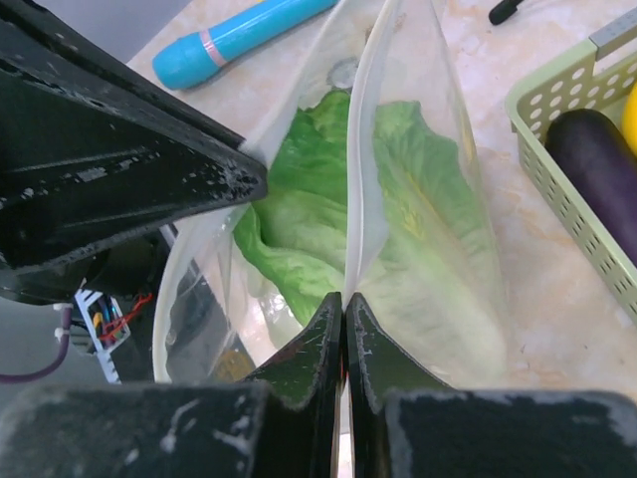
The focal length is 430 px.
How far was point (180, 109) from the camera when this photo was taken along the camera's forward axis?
0.137 metres

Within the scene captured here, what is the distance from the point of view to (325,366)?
8.6 centimetres

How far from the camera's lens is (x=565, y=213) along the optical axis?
0.272m

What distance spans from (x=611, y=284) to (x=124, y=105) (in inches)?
11.45

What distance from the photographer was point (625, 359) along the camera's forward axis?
26.4 cm

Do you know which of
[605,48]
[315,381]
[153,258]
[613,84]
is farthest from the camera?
[153,258]

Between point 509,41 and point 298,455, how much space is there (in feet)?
1.296

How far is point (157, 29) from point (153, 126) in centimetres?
49.6

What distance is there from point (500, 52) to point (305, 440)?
0.388 m

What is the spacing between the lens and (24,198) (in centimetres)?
12.7

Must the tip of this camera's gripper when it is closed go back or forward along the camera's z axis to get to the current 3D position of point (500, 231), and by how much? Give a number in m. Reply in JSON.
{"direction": "forward", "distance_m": 0.169}

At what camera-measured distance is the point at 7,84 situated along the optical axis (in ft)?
0.364

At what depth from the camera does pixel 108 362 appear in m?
0.425

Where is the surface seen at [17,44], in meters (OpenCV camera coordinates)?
(-0.072, -0.047, 0.109)

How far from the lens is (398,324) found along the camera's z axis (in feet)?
0.493

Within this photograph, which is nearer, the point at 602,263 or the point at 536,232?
the point at 602,263

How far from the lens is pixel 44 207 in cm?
13.3

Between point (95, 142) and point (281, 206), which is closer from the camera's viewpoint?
point (95, 142)

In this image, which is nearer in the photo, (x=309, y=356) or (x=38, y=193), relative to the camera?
(x=309, y=356)

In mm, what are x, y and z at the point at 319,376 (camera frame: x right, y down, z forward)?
(0, 25, 79)

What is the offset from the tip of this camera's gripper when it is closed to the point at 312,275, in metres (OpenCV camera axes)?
(-0.012, -0.009, 0.006)

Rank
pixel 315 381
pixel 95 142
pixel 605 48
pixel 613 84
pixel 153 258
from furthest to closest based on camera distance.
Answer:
pixel 153 258, pixel 613 84, pixel 605 48, pixel 95 142, pixel 315 381

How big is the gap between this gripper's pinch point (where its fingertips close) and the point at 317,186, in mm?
42

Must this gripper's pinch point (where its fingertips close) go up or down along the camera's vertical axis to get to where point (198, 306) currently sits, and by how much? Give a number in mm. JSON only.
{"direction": "down", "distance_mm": 38}

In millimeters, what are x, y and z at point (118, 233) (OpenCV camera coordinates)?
(-62, -2, 142)

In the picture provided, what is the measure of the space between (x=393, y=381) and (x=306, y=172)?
9.5cm

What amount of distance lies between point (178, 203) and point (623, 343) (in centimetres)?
28.9
